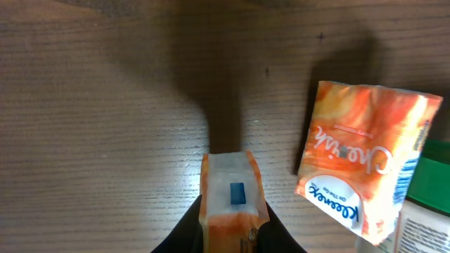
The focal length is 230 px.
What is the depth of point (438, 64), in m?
0.14
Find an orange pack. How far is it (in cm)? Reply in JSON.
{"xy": [370, 122], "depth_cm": 10.7}
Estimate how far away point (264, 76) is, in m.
0.14
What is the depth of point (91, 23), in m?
0.13
